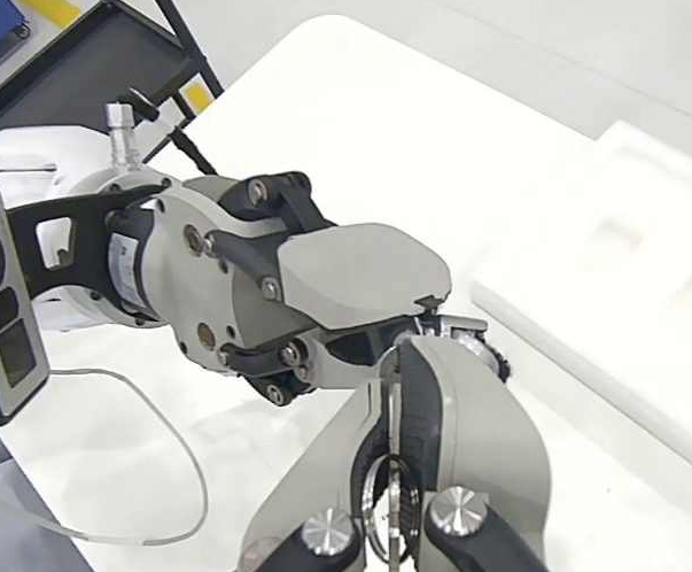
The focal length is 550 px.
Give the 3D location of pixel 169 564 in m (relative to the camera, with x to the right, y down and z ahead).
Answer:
(-0.152, 0.231, 0.444)

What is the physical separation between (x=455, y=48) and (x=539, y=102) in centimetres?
30.3

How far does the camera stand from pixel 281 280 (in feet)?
0.570

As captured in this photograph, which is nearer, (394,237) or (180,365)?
(394,237)

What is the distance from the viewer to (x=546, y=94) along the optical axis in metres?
1.360

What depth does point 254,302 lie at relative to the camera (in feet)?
0.688

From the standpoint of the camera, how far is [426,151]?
577 mm

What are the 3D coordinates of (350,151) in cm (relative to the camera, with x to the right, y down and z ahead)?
(0.3, -14.1, 60.5)

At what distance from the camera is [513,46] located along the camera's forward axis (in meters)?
1.466

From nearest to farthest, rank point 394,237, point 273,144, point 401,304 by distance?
point 401,304, point 394,237, point 273,144

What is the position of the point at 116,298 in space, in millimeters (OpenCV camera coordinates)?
(-106, 6, 266)

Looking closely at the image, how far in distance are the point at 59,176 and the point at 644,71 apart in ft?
4.638

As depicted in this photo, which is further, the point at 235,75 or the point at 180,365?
the point at 235,75

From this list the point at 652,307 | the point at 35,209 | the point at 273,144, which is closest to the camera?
the point at 35,209

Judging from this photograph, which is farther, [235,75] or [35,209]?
[235,75]

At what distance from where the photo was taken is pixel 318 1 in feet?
5.791

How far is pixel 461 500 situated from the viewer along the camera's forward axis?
0.276 ft

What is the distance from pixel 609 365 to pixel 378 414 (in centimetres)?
33.9

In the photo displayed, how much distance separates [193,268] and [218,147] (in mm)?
465

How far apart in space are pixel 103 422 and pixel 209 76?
0.788 meters

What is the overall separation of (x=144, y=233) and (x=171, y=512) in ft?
1.047

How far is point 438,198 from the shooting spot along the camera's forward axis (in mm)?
547

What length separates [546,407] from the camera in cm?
42.3
